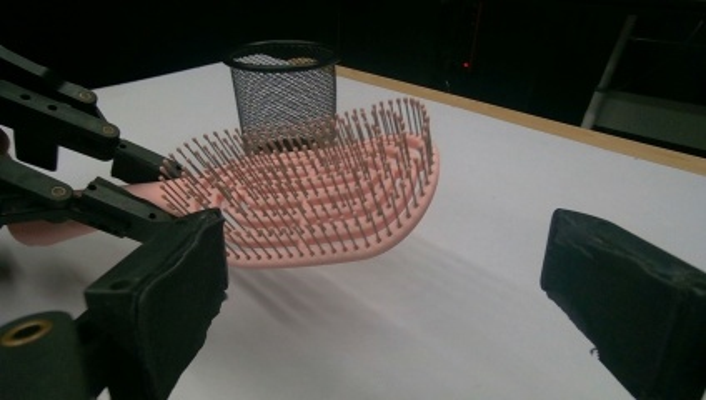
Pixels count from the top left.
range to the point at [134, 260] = 6.4 centimeters
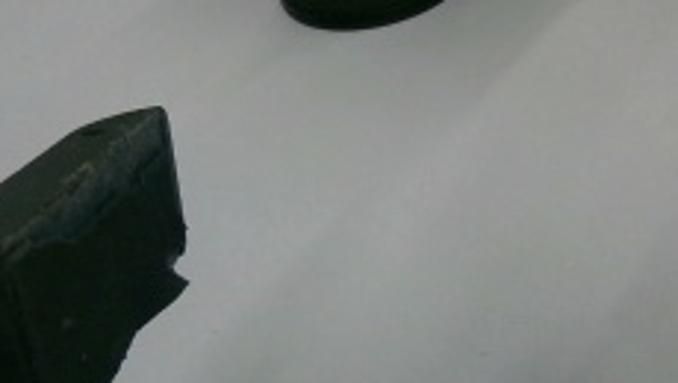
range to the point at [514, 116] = 19.1 centimeters
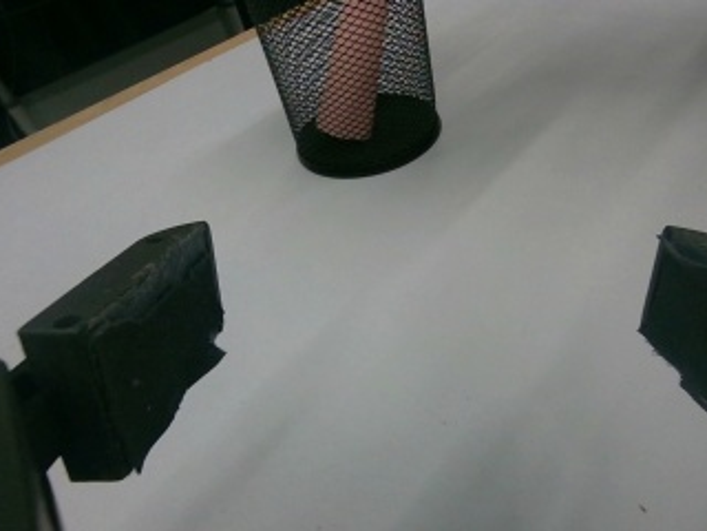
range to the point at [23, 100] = 143.6 centimeters
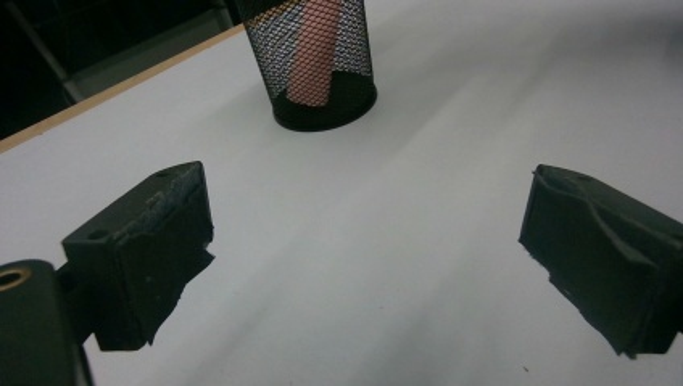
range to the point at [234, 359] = 14.0 centimeters
